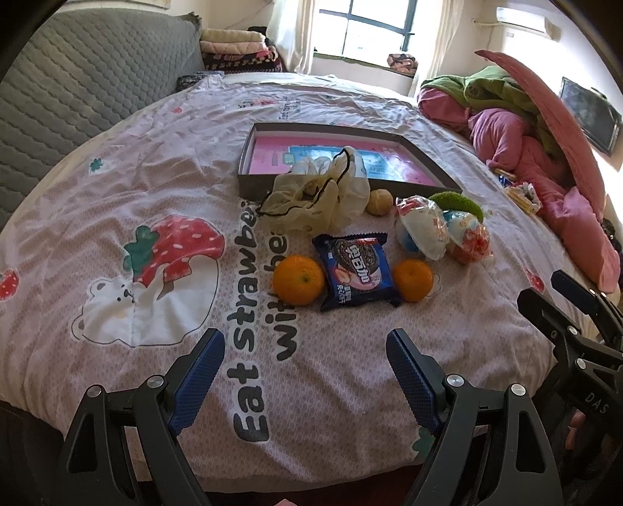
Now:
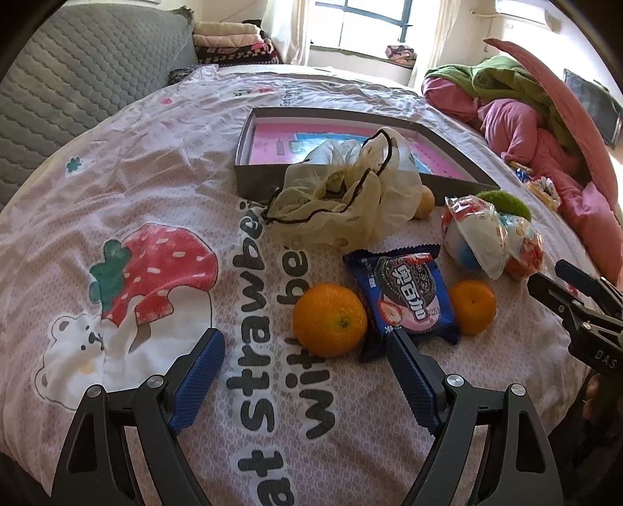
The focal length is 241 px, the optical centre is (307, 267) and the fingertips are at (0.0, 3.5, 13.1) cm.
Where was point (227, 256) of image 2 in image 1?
[231, 237]
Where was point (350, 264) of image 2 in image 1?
[316, 245]
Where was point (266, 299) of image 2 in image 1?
[256, 267]
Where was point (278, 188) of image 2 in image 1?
[268, 192]
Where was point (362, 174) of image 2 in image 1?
[325, 182]
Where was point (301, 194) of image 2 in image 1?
[284, 196]
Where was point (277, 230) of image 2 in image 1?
[266, 221]
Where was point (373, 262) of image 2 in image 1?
[333, 243]
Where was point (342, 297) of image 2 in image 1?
[305, 262]
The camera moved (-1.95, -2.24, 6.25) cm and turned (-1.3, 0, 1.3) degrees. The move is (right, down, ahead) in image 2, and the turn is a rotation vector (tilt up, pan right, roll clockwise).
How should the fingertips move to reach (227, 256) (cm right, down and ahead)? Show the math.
In image 1: (231, 237)
Lens distortion: small
Without the rotation = (231, 237) rotated by (1.3, 0, -1.3) degrees = (230, 233)
Shift in y = 233 - 256 = -23 px
Pixels from centre = 233 - 267 = -34 px
Depth = (focal length × move down - pixels from centre × move ahead) / shift = (241 × (-2.24) - (-34) × 6.25) / (-23) = (-539.84 - (-212.5)) / (-23) = -327.34 / (-23) = 14.2 cm
Right of the camera ≈ -4.9 cm
Down from the camera ≈ -0.7 cm
From the fingertips = (right, down, depth) - fingertips = (-4.9, -0.7, 14.2) - (0.0, 3.5, 13.1) = (-4.9, -4.2, 1.1) cm
If I closed now, would that point be between the fingertips? no
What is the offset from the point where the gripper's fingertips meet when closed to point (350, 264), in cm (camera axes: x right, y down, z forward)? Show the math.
In image 1: (316, 245)
Lens distortion: small
Without the rotation = (316, 245) rotated by (1.3, 0, -1.3) degrees = (315, 239)
Shift in x = 315 - 350 = -35 px
Pixels from centre = 315 - 307 = 8 px
Depth = (focal length × move right - pixels from centre × move ahead) / shift = (241 × (-1.95) - 8 × 6.25) / (-35) = (-469.95 - 50) / (-35) = -519.95 / (-35) = 14.9 cm
Right of the camera = (x - centre x) × depth / focal length = (350 - 307) × 14.9 / 241 = 2.7 cm
Down from the camera = (y - centre y) × depth / focal length = (264 - 267) × 14.9 / 241 = -0.2 cm
From the fingertips = (right, down, depth) - fingertips = (2.7, -0.2, 14.9) - (0.0, 3.5, 13.1) = (2.7, -3.7, 1.8) cm
If I closed now, would that point be between the fingertips? no
